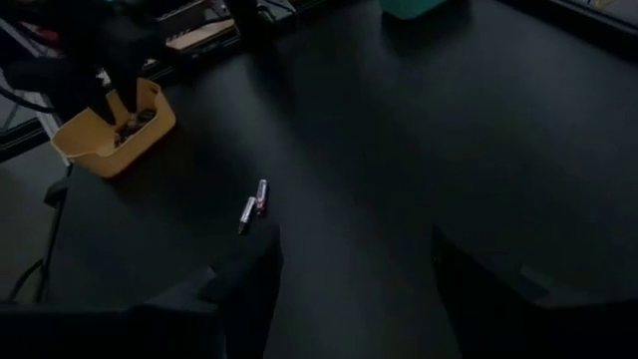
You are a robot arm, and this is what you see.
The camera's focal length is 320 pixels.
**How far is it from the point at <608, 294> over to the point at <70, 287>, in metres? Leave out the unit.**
0.514

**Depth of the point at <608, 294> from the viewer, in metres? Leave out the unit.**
0.232

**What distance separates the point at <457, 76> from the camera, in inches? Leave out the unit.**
16.1

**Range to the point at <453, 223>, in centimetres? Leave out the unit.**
29.4

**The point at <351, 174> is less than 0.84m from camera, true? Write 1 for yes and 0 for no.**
1

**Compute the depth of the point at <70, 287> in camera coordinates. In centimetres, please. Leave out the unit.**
36.8

